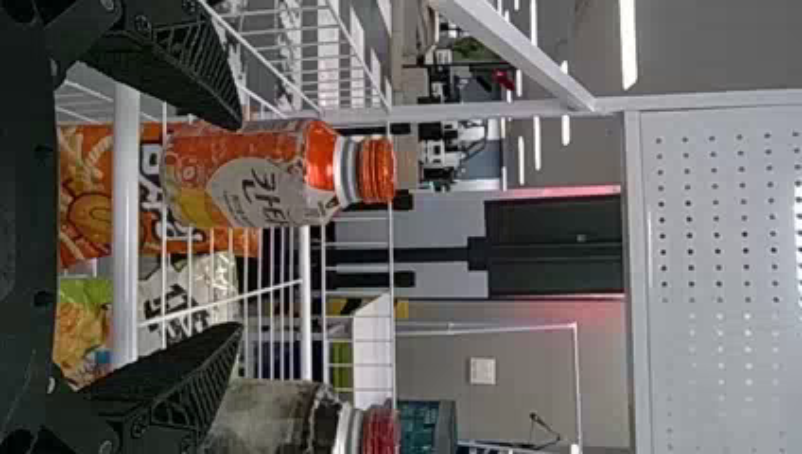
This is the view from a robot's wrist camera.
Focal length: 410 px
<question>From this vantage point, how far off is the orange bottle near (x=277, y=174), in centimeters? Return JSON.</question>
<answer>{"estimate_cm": 22.0}</answer>
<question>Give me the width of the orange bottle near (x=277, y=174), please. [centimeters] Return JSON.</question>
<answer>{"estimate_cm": 5.7}</answer>
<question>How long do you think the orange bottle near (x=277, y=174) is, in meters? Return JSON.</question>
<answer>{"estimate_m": 0.131}</answer>
